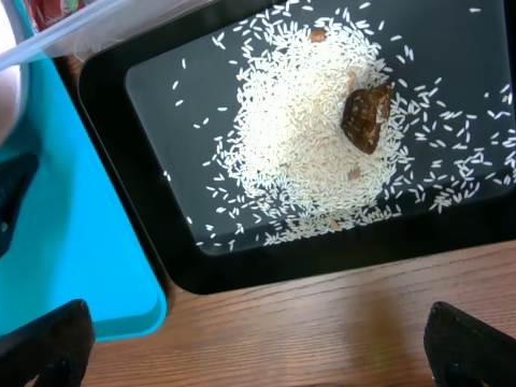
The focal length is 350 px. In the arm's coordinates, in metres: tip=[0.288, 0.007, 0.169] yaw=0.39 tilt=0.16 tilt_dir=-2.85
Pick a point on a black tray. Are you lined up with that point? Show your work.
Black tray: pixel (510, 216)
Going straight down, the gripper lands at: (296, 147)
Error right in the image ≈ 0.147 m
Error up in the image ≈ -0.038 m
Image right, in the arm's axes = (cos(yaw), sin(yaw)) = (cos(0.39), sin(0.39)) = (0.925, 0.380)
Image up, in the arm's axes = (-sin(yaw), cos(yaw)) = (-0.380, 0.925)
Move = error right * image right + error up * image up = 0.147 * (0.925, 0.380) + (-0.038) * (-0.380, 0.925) = (0.150, 0.021) m
New position = tip + move = (0.288, 0.007) + (0.150, 0.021) = (0.438, 0.028) m
Distance to move = sqrt(0.150^2 + 0.021^2) = 0.151 m
Lined up (within 0.02 m)? 0.151 >= 0.02, so no
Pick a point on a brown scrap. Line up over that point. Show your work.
Brown scrap: pixel (369, 102)
Going straight down, the gripper lands at: (296, 147)
Error right in the image ≈ 0.043 m
Error up in the image ≈ 0.036 m
Image right, in the arm's axes = (cos(yaw), sin(yaw)) = (cos(0.39), sin(0.39)) = (0.925, 0.380)
Image up, in the arm's axes = (-sin(yaw), cos(yaw)) = (-0.380, 0.925)
Move = error right * image right + error up * image up = 0.043 * (0.925, 0.380) + 0.036 * (-0.380, 0.925) = (0.026, 0.050) m
New position = tip + move = (0.288, 0.007) + (0.026, 0.050) = (0.314, 0.057) m
Distance to move = sqrt(0.026^2 + 0.050^2) = 0.056 m
Lined up before the move (within 0.02 m)? 0.056 >= 0.02, so no
